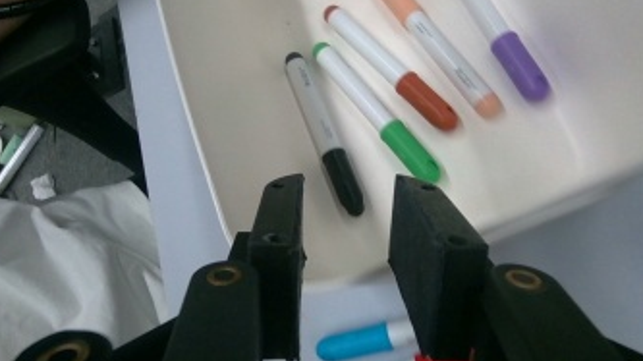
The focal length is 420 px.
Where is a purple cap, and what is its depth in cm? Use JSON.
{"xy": [516, 58], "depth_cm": 25.3}
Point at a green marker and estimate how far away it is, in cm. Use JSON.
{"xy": [419, 163], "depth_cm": 25.9}
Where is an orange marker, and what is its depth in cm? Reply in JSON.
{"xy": [414, 89], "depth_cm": 26.9}
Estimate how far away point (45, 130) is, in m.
1.446
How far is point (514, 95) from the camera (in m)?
0.261
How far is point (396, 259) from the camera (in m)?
0.110
